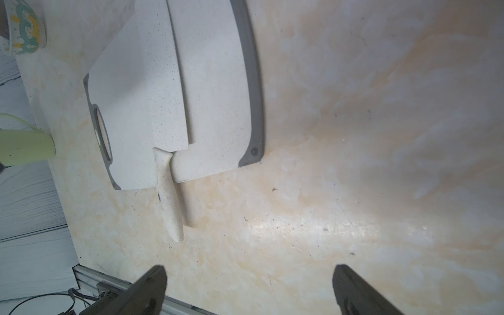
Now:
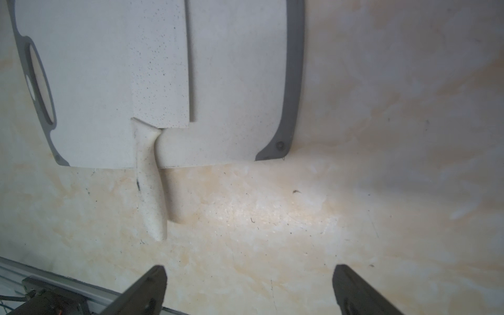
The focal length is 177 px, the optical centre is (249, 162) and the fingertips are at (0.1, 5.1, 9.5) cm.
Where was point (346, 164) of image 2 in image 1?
[310, 160]
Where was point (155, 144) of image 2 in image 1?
[170, 165]
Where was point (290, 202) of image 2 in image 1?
[272, 199]
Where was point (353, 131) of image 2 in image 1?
[309, 130]
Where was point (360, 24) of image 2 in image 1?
[297, 46]
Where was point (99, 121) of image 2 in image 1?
[135, 153]
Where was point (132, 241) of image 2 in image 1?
[163, 246]
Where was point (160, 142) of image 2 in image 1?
[173, 162]
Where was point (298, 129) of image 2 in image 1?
[267, 136]
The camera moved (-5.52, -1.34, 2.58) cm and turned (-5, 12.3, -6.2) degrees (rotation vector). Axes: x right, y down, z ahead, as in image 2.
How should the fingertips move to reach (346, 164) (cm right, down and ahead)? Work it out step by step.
In image 1: (310, 160)
Lens distortion: small
Without the rotation = (310, 160) rotated by (5, -12.3, 6.2) degrees = (271, 149)
Disparity in x = 271 - 346 = -75 px
Pixels from centre = 271 - 249 = 22 px
Depth = (focal length * move right - pixels from centre * move ahead) / disparity = (177 * (-5.52) - 22 * 2.58) / (-75) = (-977.04 - 56.76) / (-75) = -1033.8 / (-75) = 13.8 cm
Right of the camera = (x - centre x) * depth / focal length = (346 - 249) * 13.8 / 177 = 7.6 cm
Down from the camera = (y - centre y) * depth / focal length = (164 - 162) * 13.8 / 177 = 0.2 cm
Offset = (right, down, depth) - fingertips = (7.6, 0.2, 13.8) - (0.1, 5.1, 9.5) = (7.5, -4.9, 4.3) cm
Between the fingers? no
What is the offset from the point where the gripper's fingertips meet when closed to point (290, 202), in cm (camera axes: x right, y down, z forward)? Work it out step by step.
In image 1: (272, 199)
Lens distortion: small
Without the rotation = (272, 199) rotated by (5, -12.3, 6.2) degrees = (231, 183)
Disparity in x = 231 - 290 = -59 px
Pixels from centre = 231 - 249 = -18 px
Depth = (focal length * move right - pixels from centre * move ahead) / disparity = (177 * (-5.52) - (-18) * 2.58) / (-59) = (-977.04 - (-46.44)) / (-59) = -930.6 / (-59) = 15.8 cm
Right of the camera ≈ 3.7 cm
Down from the camera ≈ 3.3 cm
Offset = (right, down, depth) - fingertips = (3.7, 3.3, 15.8) - (0.1, 5.1, 9.5) = (3.6, -1.8, 6.3) cm
Between the fingers? no
